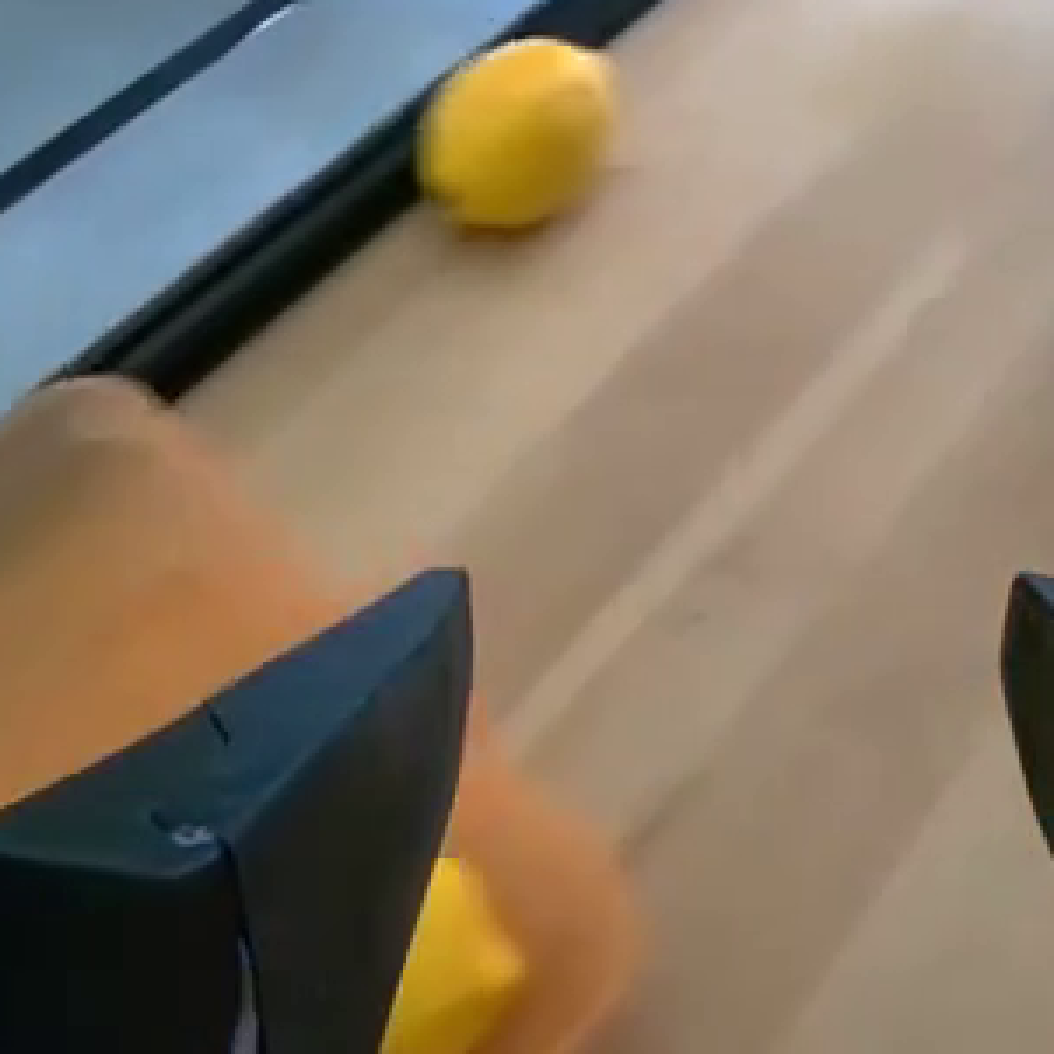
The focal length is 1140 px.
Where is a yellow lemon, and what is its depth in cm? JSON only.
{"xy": [512, 141], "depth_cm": 34.6}
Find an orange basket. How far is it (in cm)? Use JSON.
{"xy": [71, 586], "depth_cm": 29.6}
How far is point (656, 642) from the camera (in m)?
0.291
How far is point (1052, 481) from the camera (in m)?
0.311
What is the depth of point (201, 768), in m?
0.068
